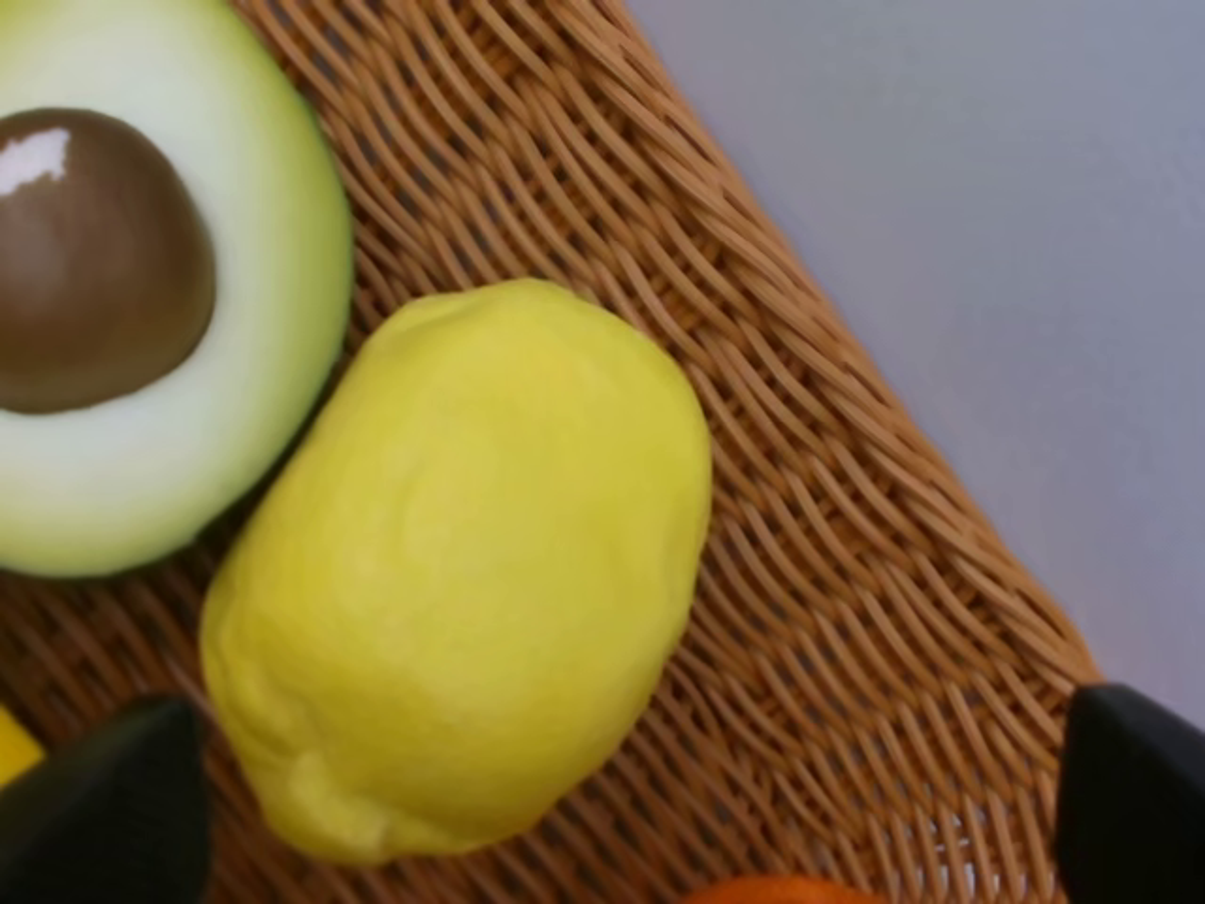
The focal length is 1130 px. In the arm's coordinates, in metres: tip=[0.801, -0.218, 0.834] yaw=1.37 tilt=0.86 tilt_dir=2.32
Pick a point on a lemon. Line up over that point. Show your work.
Lemon: pixel (462, 567)
Spot straight below the gripper: (550, 753)
Gap right in the image ≈ -0.012 m
Gap up in the image ≈ 0.021 m
Image right, in the arm's axes = (cos(yaw), sin(yaw)) = (cos(1.37), sin(1.37)) = (0.199, 0.980)
Image up, in the arm's axes = (-sin(yaw), cos(yaw)) = (-0.980, 0.199)
Move = gap right × image right + gap up × image up = -0.012 × (0.199, 0.980) + 0.021 × (-0.980, 0.199) = (-0.023, -0.008) m
Goal = tip + move = (0.801, -0.218) + (-0.023, -0.008) = (0.778, -0.226) m
Distance to move = √((-0.023)² + (-0.008)²) = 0.024 m
Lined up before the move (within 0.02 m)? 0.024 ≥ 0.02, so no
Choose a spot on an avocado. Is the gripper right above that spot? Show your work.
Avocado: pixel (132, 283)
Spot straight below the gripper: (550, 753)
Gap right in the image ≈ -0.049 m
Gap up in the image ≈ 0.053 m
Image right, in the arm's axes = (cos(yaw), sin(yaw)) = (cos(1.37), sin(1.37)) = (0.199, 0.980)
Image up, in the arm's axes = (-sin(yaw), cos(yaw)) = (-0.980, 0.199)
Move = gap right × image right + gap up × image up = -0.049 × (0.199, 0.980) + 0.053 × (-0.980, 0.199) = (-0.062, -0.037) m
Goal = tip + move = (0.801, -0.218) + (-0.062, -0.037) = (0.739, -0.255) m
Distance to move = √((-0.062)² + (-0.037)²) = 0.072 m
Lined up (within 0.02 m)? 0.072 ≥ 0.02, so no
